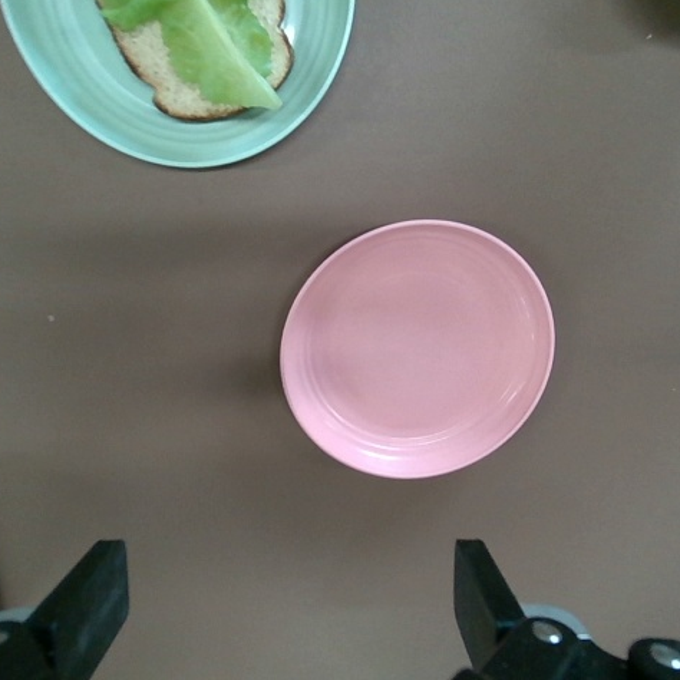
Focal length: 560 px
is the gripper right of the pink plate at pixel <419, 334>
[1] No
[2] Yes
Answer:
1
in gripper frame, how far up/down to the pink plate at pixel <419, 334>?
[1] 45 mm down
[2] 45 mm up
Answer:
2
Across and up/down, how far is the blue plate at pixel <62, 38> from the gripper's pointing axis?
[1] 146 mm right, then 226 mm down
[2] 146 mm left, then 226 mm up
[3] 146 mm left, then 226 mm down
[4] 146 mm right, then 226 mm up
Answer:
2
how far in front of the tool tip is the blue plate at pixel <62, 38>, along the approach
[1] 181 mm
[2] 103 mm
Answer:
1
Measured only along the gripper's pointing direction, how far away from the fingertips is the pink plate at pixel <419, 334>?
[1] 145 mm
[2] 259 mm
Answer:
2
